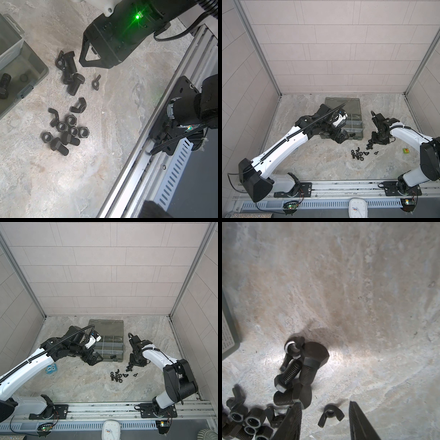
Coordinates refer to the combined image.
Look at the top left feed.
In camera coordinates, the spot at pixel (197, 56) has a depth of 60.6cm.
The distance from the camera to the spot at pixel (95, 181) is 36.5cm.
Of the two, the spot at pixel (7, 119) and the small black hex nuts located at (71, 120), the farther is the small black hex nuts located at (71, 120).
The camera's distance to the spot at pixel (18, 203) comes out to 27.4cm.
